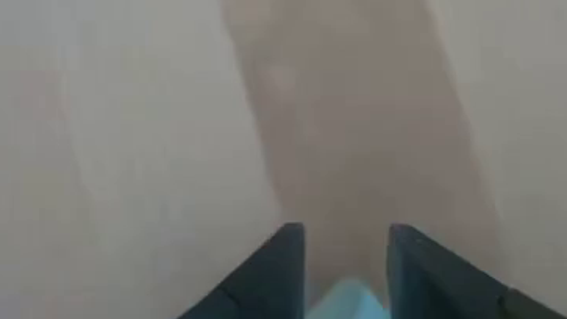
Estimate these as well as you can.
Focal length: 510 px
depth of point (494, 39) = 12.1 cm
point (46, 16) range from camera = 13.2 cm
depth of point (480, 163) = 11.9 cm
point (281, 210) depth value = 12.2 cm
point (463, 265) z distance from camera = 8.5 cm
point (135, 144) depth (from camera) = 12.7 cm
